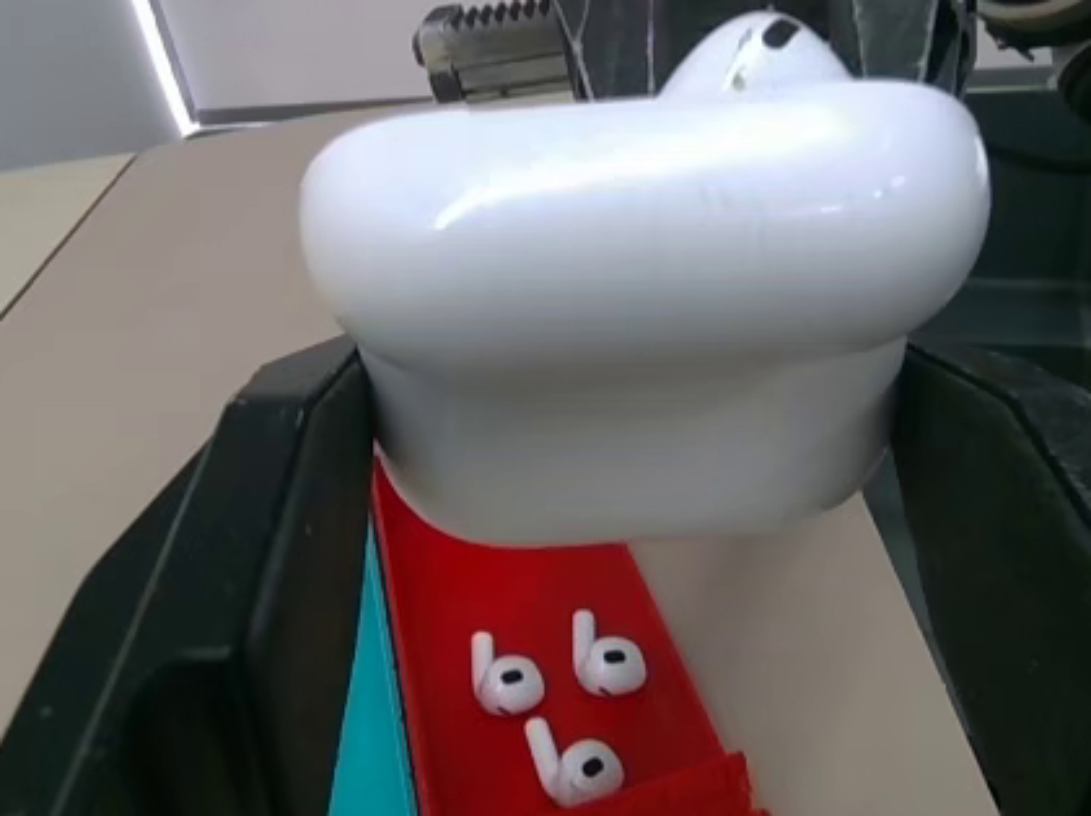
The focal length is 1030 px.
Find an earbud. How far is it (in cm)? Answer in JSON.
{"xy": [579, 775], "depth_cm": 23.5}
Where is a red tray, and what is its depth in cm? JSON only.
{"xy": [682, 809], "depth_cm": 21.3}
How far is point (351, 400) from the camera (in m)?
0.09
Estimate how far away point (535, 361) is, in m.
0.08
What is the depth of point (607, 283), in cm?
7.5
